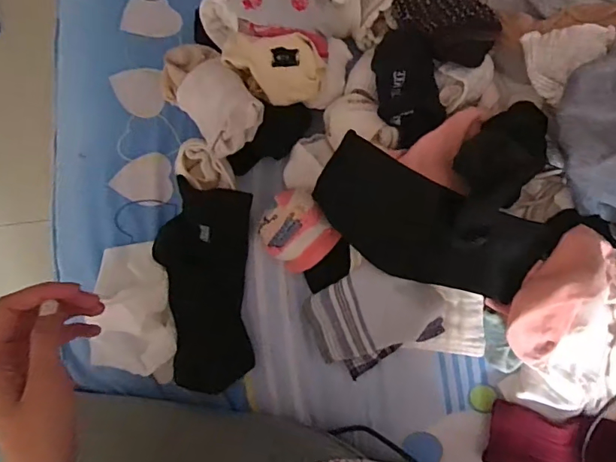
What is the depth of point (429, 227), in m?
0.436
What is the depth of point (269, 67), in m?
0.427
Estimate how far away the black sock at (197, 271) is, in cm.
48.5
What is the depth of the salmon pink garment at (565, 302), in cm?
43.7
